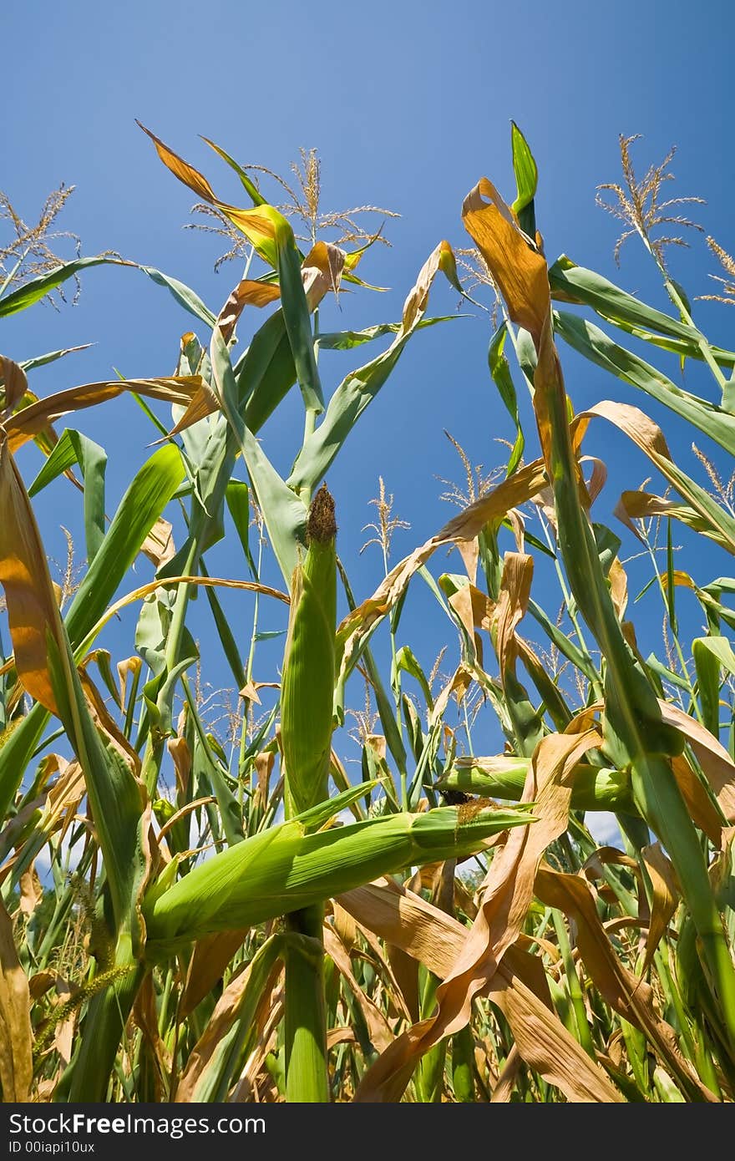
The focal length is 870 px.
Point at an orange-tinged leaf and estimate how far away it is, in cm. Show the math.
Pixel: (490, 914)
Endpoints: (392, 1098), (588, 732)
Size in the image = sqrt((588 - 392)^2 + (1098 - 732)^2) = 415 px
Real size ≈ 31.7 cm
Distance = focal length * real size / size in the image = 870 * 31.7 / 415 = 66.5 cm
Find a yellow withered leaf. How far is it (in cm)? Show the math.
Pixel: (509, 256)
Endpoints: (475, 186), (539, 342)
Size in the image = sqrt((539 - 475)^2 + (342 - 186)^2) = 169 px
Real size ≈ 14.7 cm
Distance = focal length * real size / size in the image = 870 * 14.7 / 169 = 75.7 cm
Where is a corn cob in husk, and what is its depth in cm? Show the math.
Pixel: (311, 869)
Endpoints: (144, 914), (524, 813)
Size in the image = sqrt((524 - 144)^2 + (914 - 813)^2) = 393 px
Real size ≈ 25.9 cm
Distance = focal length * real size / size in the image = 870 * 25.9 / 393 = 57.3 cm
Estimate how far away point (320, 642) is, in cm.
62.3
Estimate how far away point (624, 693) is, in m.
0.727
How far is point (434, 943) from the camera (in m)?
0.667
